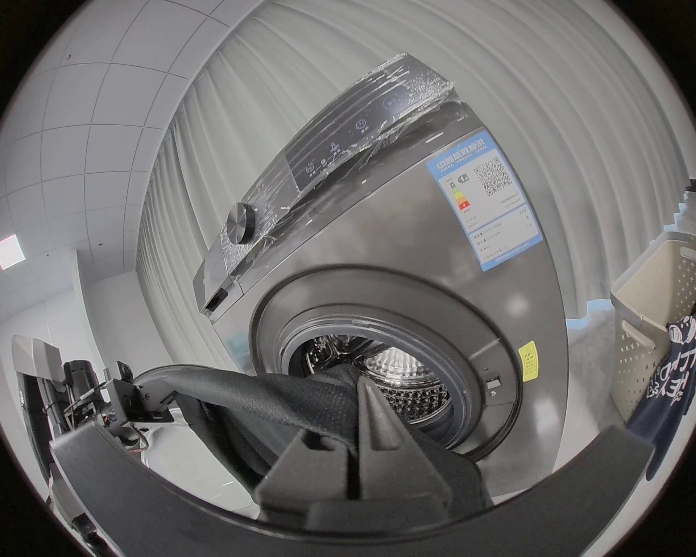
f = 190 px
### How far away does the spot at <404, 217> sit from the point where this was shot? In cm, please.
16.4 cm

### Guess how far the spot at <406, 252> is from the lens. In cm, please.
17.2 cm

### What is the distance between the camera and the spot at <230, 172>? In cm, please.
89.0 cm

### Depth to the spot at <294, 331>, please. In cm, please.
26.8 cm

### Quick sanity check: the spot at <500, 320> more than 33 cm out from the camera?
no

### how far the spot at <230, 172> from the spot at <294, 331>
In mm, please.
1105 mm

